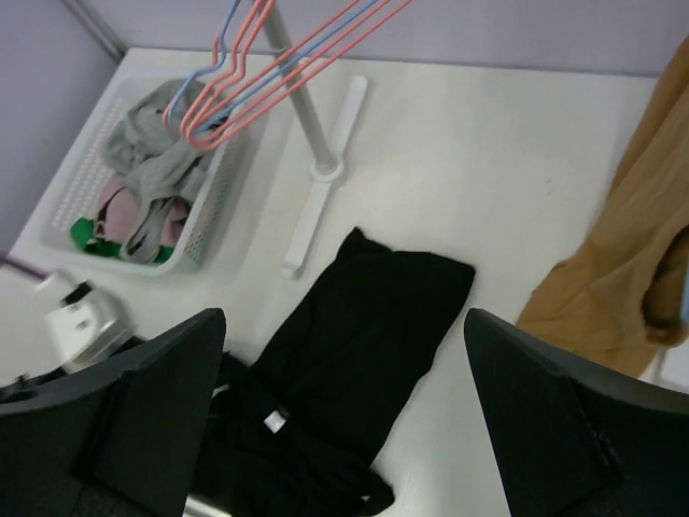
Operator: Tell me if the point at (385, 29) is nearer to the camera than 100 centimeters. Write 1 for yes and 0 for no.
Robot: 1
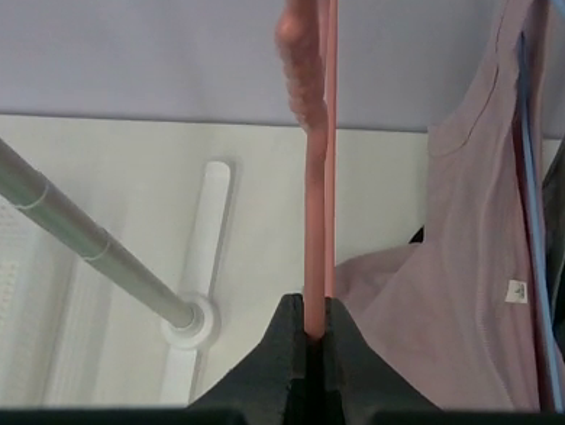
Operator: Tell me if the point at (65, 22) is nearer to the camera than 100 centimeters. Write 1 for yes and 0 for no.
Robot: 1
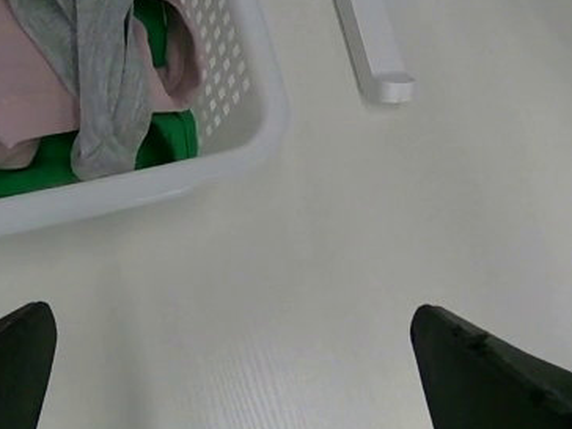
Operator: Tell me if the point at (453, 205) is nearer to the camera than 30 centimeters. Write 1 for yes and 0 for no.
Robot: 0
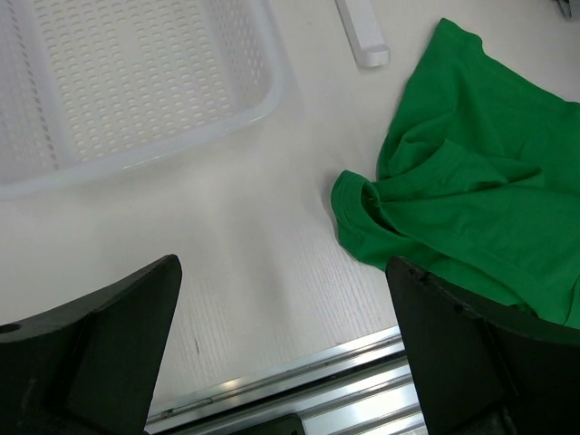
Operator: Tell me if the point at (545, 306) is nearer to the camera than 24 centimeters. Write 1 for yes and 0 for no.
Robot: 0
